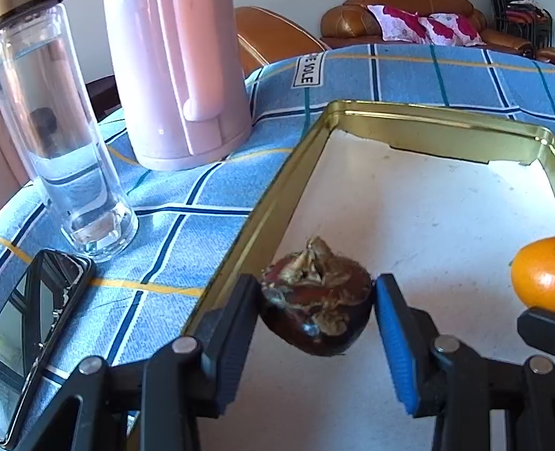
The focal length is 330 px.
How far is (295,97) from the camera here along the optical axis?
1.113 ft

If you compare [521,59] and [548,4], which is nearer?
[521,59]

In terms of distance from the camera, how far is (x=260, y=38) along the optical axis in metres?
1.056

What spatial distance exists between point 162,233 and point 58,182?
0.285 ft

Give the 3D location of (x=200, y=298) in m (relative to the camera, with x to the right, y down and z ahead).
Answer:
(-0.030, 0.028, 0.123)

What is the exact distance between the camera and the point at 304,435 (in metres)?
0.113

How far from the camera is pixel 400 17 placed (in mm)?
1893

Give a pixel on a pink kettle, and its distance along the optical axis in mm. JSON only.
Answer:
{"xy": [174, 49], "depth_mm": 210}

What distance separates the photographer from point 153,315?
177 millimetres

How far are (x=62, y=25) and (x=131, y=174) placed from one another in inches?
7.00

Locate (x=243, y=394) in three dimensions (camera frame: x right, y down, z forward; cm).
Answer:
(-1.6, 7.4, 12.9)

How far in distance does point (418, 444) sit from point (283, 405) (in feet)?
0.193

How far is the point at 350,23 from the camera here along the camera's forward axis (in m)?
2.035

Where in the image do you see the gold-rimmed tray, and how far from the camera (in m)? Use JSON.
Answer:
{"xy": [267, 204], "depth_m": 0.170}

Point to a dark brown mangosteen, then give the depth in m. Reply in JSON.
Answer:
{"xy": [316, 305], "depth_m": 0.102}

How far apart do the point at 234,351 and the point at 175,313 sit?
0.102 m

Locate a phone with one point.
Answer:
(27, 343)

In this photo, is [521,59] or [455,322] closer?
[455,322]

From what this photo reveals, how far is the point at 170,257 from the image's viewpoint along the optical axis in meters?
0.213

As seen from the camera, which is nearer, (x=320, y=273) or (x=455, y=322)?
(x=320, y=273)

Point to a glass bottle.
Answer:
(49, 112)

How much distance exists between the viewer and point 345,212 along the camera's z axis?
21.0 centimetres
